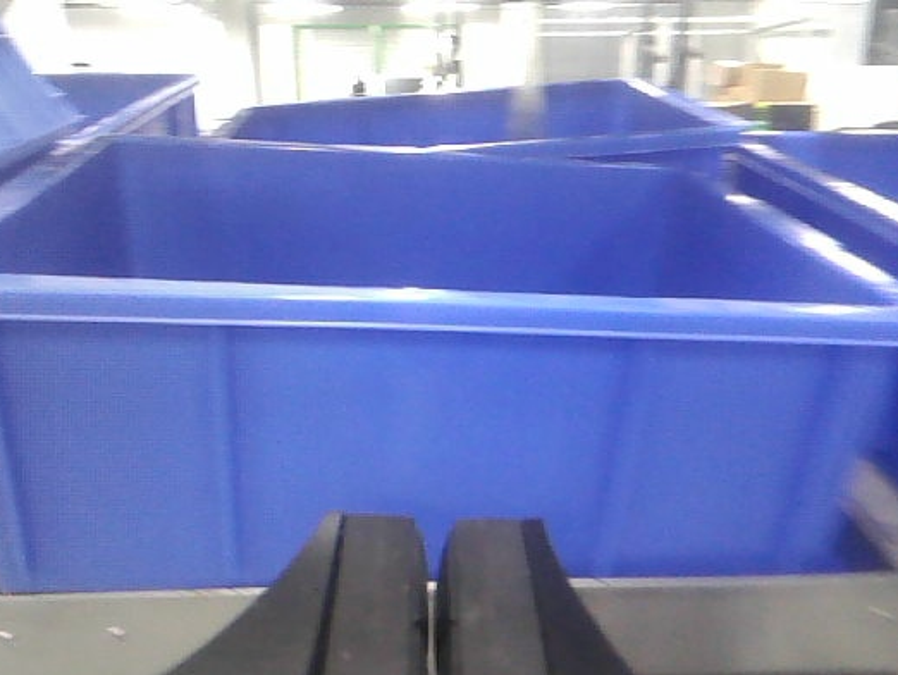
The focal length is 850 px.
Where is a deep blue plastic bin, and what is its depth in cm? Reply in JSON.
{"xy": [590, 119], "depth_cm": 100.4}
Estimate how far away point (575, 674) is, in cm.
8.8
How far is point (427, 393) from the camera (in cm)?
40.0
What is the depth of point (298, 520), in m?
0.429
